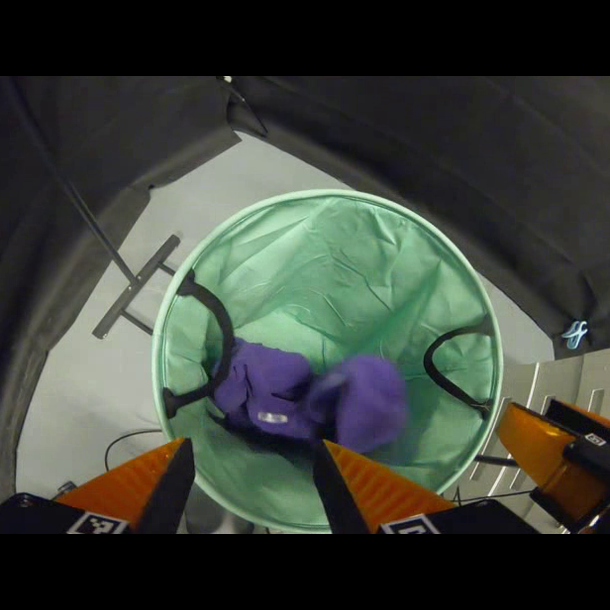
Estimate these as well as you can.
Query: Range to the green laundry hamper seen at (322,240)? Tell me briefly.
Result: Roughly 413 mm from the viewpoint.
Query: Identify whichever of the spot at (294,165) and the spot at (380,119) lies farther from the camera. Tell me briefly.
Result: Looks like the spot at (294,165).
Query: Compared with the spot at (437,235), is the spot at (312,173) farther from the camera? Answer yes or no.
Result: yes
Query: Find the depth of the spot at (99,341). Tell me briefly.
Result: Roughly 624 mm.
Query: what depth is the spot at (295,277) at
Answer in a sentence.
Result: It's 498 mm away.
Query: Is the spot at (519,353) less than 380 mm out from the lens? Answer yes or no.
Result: no
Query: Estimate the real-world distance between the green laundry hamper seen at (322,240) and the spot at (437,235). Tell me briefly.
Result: Roughly 150 mm.
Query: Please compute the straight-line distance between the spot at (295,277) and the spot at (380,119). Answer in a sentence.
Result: The distance is about 616 mm.
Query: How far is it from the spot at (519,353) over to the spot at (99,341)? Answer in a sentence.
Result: I'd say 1255 mm.
